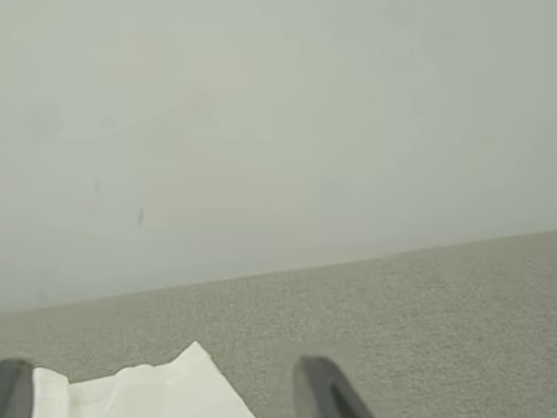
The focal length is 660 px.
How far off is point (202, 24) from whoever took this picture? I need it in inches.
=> 21.5 in
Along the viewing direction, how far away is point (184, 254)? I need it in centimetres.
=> 62.2 cm
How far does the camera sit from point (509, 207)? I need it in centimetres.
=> 63.0 cm
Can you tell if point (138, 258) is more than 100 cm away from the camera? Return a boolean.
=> false
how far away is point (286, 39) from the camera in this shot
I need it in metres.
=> 0.556 m
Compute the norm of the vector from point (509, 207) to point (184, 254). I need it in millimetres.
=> 296 mm
